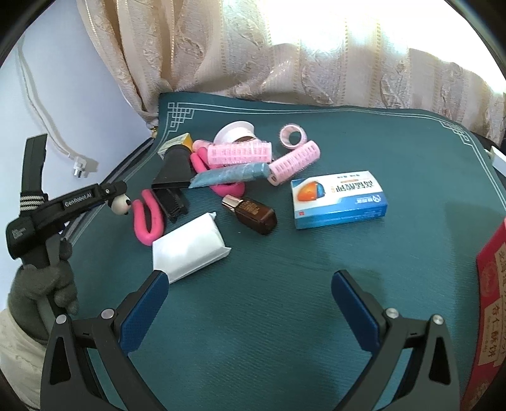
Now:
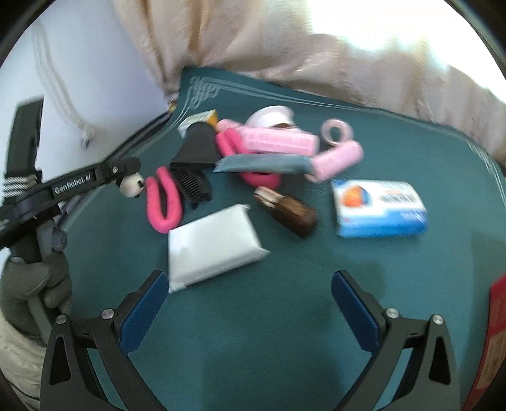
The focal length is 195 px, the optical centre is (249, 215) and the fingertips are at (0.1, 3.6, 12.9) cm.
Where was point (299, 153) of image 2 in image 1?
[258, 161]
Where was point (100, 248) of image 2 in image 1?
[97, 265]
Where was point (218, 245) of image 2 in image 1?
[190, 248]
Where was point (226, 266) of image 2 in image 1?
[198, 265]
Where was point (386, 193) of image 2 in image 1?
[342, 183]
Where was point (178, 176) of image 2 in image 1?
[159, 196]
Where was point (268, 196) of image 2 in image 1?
[232, 202]
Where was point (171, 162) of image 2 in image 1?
[153, 184]
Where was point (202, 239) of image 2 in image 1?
[179, 245]
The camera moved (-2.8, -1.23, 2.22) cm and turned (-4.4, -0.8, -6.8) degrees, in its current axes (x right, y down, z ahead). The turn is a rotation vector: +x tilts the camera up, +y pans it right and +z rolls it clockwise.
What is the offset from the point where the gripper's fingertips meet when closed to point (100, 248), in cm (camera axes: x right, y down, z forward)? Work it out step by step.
Same point in image 1: (97, 265)
Lens distortion: too large to triangulate
Estimated depth ≈ 19.7 cm
Right of the camera ≈ -19.5 cm
Down from the camera ≈ 4.3 cm
Offset = (right, down, depth) - fingertips = (-19.5, 4.3, 19.7) - (0.1, 3.6, 12.9) = (-19.6, 0.7, 6.8) cm
Between the fingers? no
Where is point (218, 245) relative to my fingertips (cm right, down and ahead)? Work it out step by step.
Same point in image 1: (190, 248)
Lens distortion: too large to triangulate
Estimated depth ≈ 14.5 cm
Right of the camera = (x - centre x) × depth / focal length = (218 - 249) × 14.5 / 195 = -2.3 cm
Down from the camera = (y - centre y) × depth / focal length = (245 - 215) × 14.5 / 195 = 2.2 cm
Offset = (right, down, depth) - fingertips = (-2.3, 2.2, 14.5) - (0.1, 3.6, 12.9) = (-2.4, -1.4, 1.6) cm
Between the fingers? no
